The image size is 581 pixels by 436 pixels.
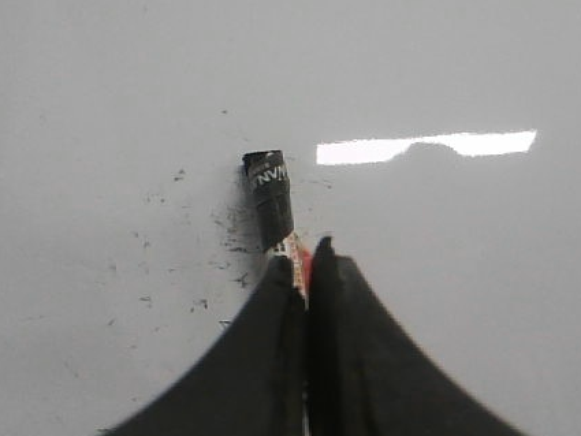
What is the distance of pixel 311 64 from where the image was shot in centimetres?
35.6

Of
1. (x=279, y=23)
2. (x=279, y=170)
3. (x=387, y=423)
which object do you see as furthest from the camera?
(x=279, y=23)

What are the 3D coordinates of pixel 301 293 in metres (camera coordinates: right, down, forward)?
(0.002, 0.013, 0.120)

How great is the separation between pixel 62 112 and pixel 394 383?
1.028 feet

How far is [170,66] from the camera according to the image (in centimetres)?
35.5

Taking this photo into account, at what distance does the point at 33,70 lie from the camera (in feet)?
1.161

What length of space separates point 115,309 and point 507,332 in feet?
0.680

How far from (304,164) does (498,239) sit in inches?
4.43

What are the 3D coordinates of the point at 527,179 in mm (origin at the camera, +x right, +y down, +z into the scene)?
(129, -21, 361)

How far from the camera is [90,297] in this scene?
358mm

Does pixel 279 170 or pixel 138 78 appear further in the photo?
pixel 138 78

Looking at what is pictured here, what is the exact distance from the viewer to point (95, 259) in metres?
0.357

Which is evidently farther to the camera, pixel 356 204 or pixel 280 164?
pixel 356 204

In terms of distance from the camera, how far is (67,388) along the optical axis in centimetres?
35.9

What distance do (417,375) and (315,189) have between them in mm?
277

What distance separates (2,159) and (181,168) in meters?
0.092

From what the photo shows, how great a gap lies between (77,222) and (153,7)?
12.0cm

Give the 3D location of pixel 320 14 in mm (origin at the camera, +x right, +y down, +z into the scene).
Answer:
(16, -110, 355)

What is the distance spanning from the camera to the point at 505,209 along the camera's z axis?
361 millimetres

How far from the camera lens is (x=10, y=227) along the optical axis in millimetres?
356

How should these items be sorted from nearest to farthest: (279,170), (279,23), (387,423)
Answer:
(387,423)
(279,170)
(279,23)

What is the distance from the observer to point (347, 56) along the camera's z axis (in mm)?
356
